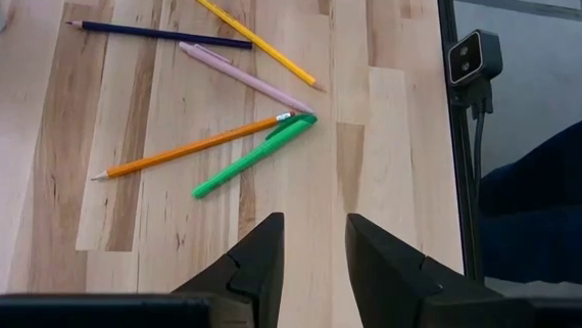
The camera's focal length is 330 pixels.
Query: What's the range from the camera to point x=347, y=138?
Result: 347 mm
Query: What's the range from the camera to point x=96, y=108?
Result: 303 mm
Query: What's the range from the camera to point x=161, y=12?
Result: 338 mm
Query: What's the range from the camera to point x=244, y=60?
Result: 344 mm
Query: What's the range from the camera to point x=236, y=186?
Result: 313 mm
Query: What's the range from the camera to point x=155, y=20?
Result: 335 mm
